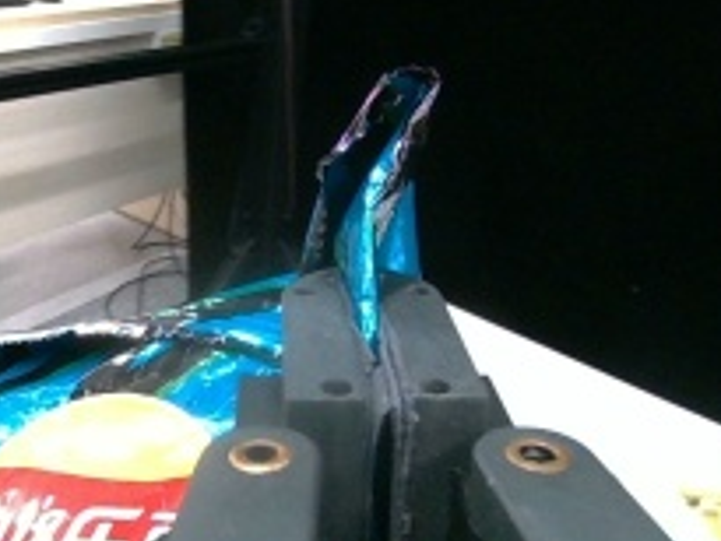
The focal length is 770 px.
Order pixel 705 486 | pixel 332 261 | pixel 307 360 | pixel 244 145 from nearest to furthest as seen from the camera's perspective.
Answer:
pixel 307 360 → pixel 332 261 → pixel 705 486 → pixel 244 145

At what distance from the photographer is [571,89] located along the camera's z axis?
1.42 meters

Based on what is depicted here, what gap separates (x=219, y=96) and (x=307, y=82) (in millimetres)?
232

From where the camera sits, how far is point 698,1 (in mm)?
1265

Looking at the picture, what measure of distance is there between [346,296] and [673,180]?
1367mm

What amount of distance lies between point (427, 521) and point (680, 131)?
1.38m

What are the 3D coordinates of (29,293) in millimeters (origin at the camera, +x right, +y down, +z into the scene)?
(-864, 59, 1911)

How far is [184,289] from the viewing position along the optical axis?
206.5cm

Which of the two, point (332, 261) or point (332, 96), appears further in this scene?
point (332, 96)

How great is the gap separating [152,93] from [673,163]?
1254 millimetres

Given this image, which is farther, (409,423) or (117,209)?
(117,209)

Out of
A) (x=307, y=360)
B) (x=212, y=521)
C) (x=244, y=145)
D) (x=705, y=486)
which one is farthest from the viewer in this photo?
(x=244, y=145)

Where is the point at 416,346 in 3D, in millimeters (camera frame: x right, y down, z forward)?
(6, 9, 91)

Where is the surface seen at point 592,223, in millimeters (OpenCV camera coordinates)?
(421, -87, 1460)

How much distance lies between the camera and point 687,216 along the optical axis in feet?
4.47

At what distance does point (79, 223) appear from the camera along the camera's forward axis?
1.90m

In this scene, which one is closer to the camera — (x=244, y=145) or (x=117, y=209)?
(x=244, y=145)

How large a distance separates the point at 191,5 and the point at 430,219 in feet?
2.15

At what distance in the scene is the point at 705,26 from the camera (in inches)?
49.91

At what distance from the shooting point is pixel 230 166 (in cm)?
161.1

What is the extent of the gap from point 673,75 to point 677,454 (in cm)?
89.6

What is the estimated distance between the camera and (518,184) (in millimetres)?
1523

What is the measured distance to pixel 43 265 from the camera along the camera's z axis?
192.8 centimetres
